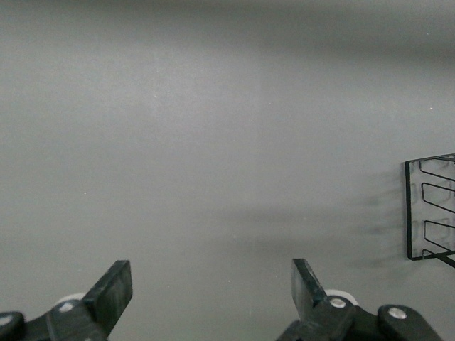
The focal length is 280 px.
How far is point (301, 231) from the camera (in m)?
0.601
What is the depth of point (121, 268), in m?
0.139
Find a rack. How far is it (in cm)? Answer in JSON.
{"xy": [430, 209], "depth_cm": 60.6}
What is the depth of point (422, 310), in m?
0.635
